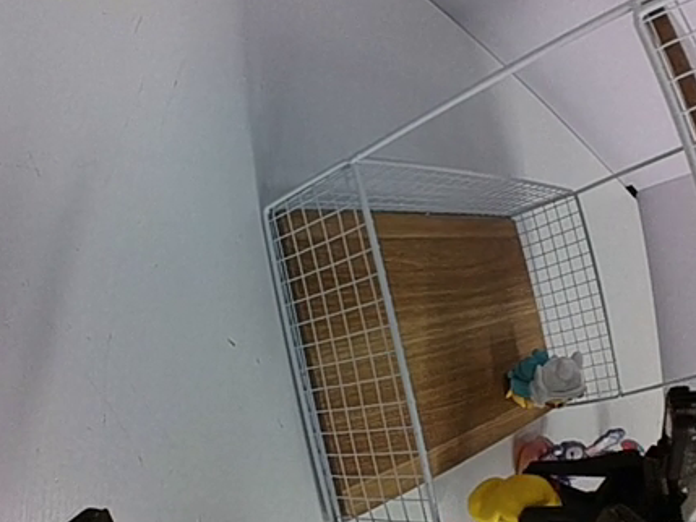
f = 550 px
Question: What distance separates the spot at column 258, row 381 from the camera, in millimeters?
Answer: It's 302 mm away.

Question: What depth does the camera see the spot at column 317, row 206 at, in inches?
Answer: 14.1 in.

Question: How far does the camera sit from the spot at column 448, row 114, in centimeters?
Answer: I'd say 52.5 cm.

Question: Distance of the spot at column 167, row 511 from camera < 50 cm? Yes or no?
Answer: yes

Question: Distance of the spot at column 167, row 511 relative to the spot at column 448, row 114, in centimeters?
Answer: roughly 43.1 cm

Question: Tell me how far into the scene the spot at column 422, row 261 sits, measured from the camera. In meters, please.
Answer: About 0.414 m from the camera.

